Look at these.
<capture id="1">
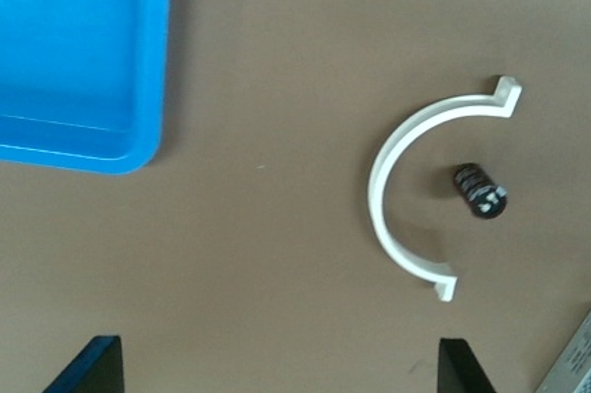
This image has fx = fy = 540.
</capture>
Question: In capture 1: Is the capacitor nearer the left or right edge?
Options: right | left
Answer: right

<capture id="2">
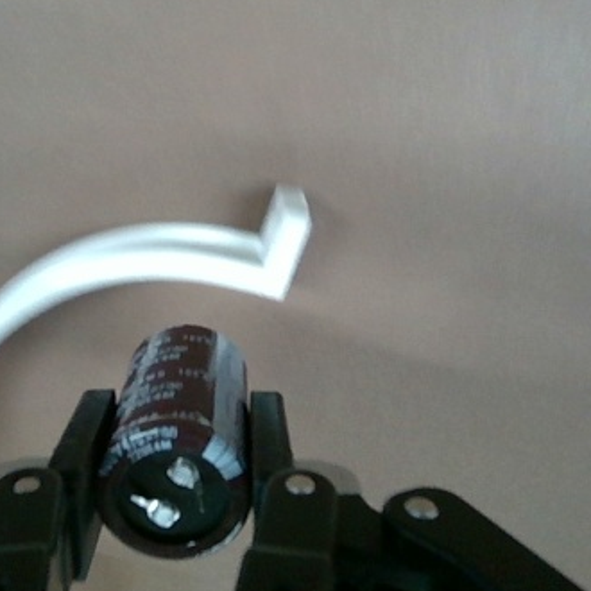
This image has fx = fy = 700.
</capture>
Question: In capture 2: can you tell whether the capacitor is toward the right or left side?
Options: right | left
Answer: left

